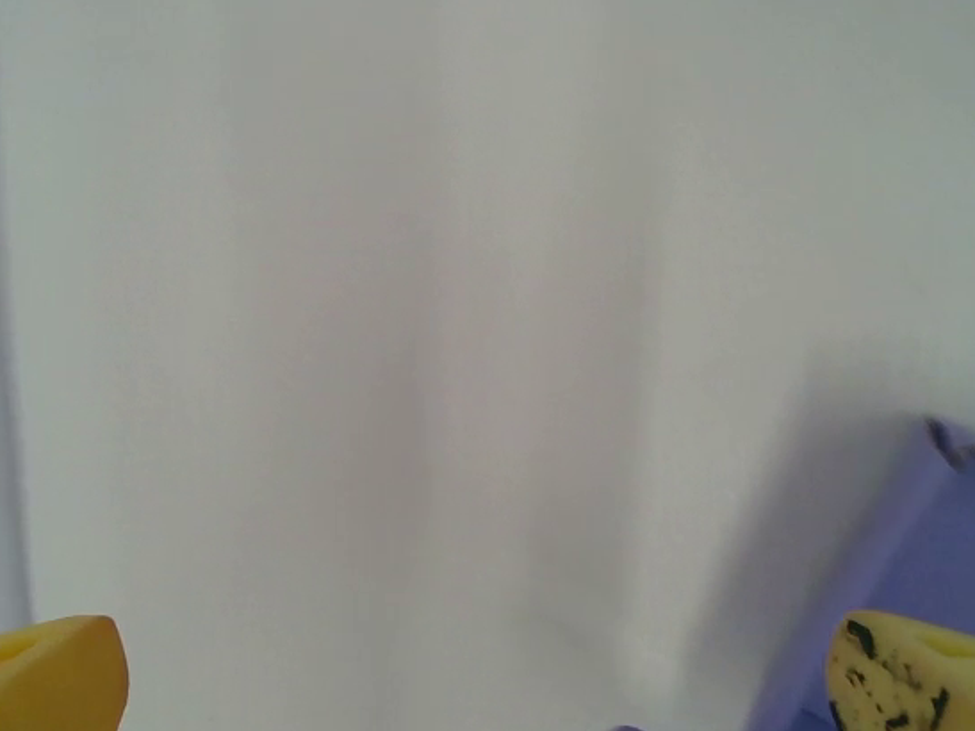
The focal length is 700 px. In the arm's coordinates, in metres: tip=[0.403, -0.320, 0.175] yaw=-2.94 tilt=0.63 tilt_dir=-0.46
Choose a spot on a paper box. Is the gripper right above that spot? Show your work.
Paper box: pixel (972, 562)
Where the gripper would land: (713, 466)
Offset right in the picture ~ 0.069 m
Offset up in the picture ~ -0.020 m
Picture right, in the arm's axes = (cos(yaw), sin(yaw)) = (cos(-2.94), sin(-2.94)) = (-0.980, -0.200)
Picture up, in the arm's axes = (-sin(yaw), cos(yaw)) = (0.200, -0.980)
Move = offset right * picture right + offset up * picture up = 0.069 * (-0.980, -0.200) + (-0.020) * (0.200, -0.980) = (-0.072, 0.006) m
New position = tip + move = (0.403, -0.320) + (-0.072, 0.006) = (0.331, -0.314) m
Distance to move = sqrt((-0.072)**2 + 0.006**2) = 0.072 m
Lined up (within 0.02 m)? 0.072 >= 0.02, so no
